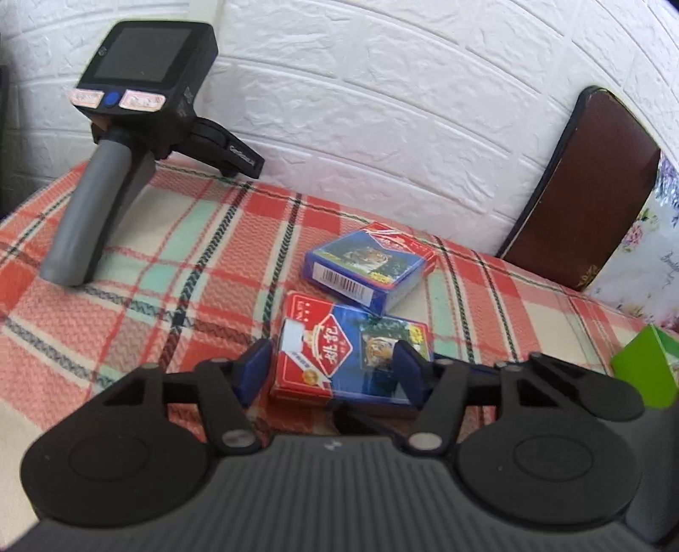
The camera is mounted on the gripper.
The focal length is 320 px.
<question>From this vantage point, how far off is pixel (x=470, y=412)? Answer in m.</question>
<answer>Looks like 0.160 m.</answer>
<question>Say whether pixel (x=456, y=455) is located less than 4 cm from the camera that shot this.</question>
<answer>no</answer>
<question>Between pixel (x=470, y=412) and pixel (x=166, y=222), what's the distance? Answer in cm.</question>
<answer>Straight line: 23.8 cm.</answer>
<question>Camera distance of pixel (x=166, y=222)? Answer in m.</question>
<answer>Roughly 0.205 m.</answer>
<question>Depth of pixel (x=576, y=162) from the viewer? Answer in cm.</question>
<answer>24.9 cm from the camera.</answer>
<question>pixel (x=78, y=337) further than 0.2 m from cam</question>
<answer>no</answer>
